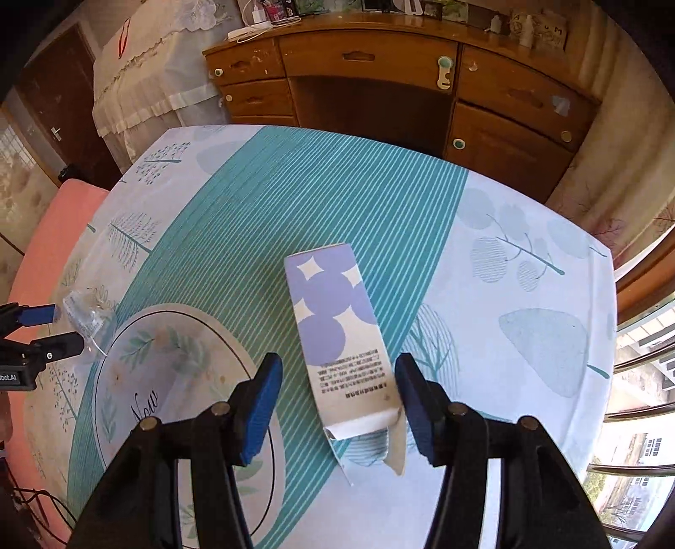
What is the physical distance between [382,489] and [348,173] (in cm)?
22.6

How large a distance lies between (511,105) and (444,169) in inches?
18.63

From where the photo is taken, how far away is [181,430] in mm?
66

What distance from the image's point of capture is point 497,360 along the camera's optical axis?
13.0cm

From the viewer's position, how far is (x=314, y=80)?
0.56 metres

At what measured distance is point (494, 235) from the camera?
163 mm

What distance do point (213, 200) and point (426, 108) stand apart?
596mm

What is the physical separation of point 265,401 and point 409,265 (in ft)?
0.39

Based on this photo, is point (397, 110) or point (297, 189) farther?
point (397, 110)

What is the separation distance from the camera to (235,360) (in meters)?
0.15

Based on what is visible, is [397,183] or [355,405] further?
[397,183]

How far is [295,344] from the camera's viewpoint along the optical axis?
0.490 ft

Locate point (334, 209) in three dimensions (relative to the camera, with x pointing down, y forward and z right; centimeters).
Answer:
(-6.1, 18.6, -0.3)

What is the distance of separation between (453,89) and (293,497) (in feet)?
2.40

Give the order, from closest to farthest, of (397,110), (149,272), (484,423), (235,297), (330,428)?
1. (484,423)
2. (330,428)
3. (235,297)
4. (149,272)
5. (397,110)

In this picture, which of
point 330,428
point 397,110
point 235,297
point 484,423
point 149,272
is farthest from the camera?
point 397,110

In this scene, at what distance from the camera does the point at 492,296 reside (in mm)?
146

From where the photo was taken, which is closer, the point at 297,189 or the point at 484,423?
the point at 484,423

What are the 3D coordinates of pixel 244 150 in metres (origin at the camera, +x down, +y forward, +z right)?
(-0.152, 0.236, -0.102)

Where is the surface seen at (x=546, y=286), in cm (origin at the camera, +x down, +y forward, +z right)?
(-0.3, 14.2, 15.0)

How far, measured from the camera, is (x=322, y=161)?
8.27 inches

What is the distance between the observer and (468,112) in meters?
0.46
